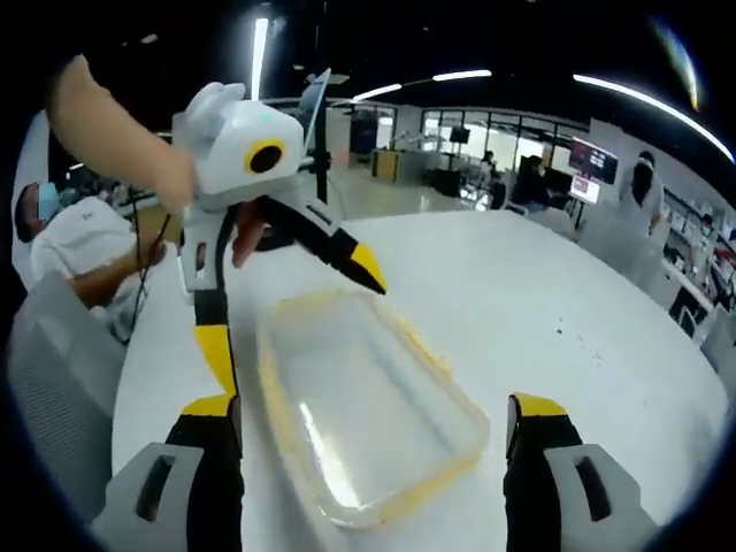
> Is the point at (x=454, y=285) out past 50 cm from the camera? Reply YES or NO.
NO
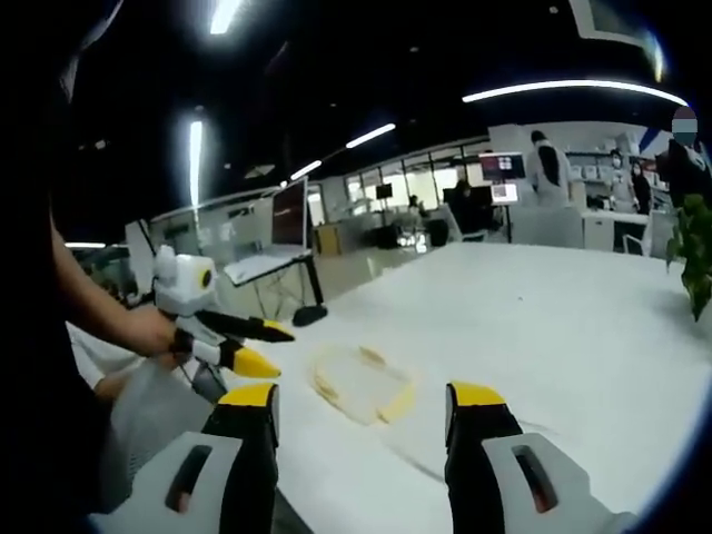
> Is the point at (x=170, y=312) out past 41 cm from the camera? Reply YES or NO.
NO
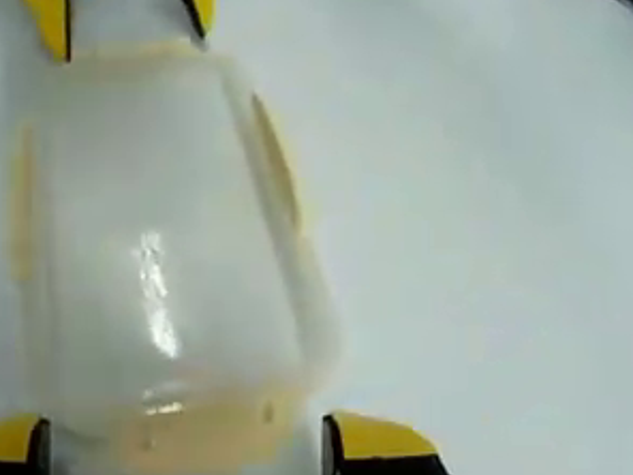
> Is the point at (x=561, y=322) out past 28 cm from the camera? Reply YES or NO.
NO
